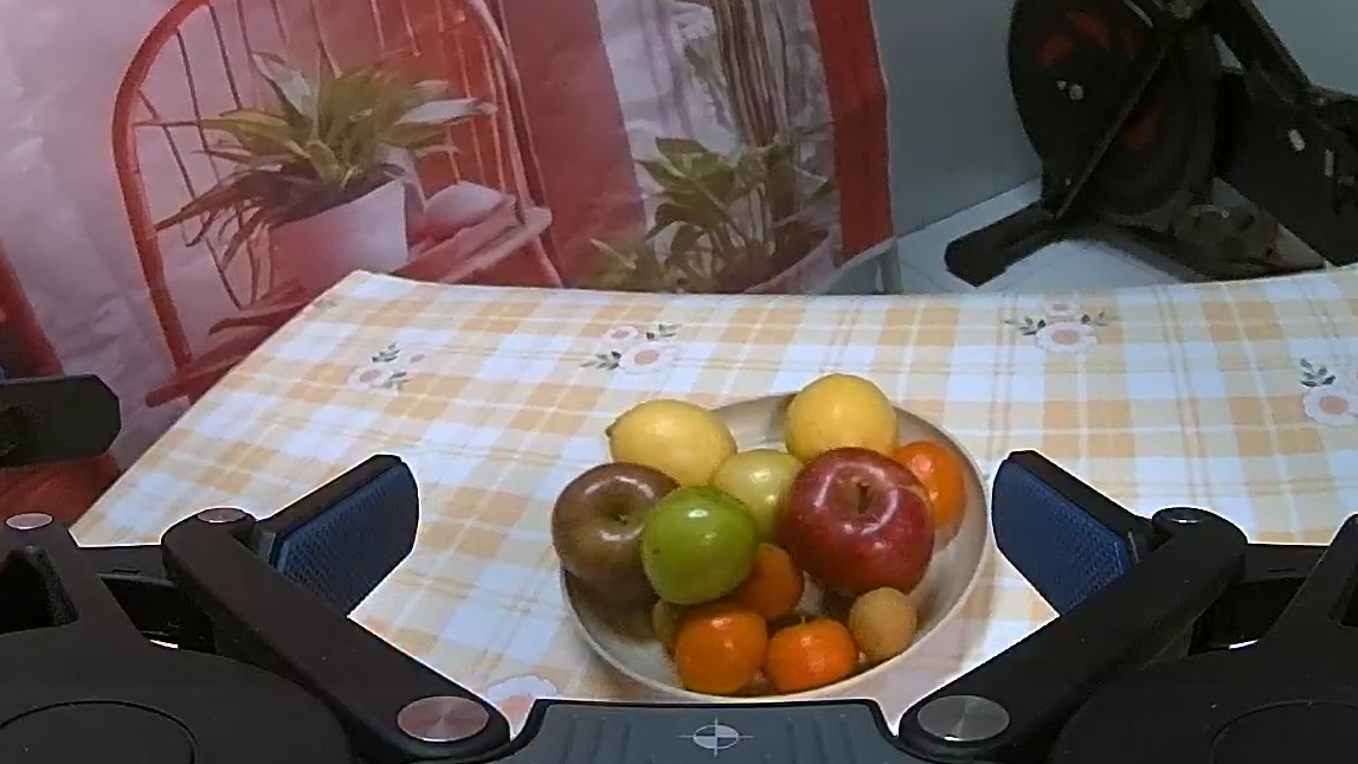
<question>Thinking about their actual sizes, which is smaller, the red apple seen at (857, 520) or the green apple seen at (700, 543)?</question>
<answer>The green apple</answer>
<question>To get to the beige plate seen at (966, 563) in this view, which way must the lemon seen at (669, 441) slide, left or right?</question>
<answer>Right</answer>
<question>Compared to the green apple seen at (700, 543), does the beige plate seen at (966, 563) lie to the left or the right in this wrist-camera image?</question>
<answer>Right</answer>
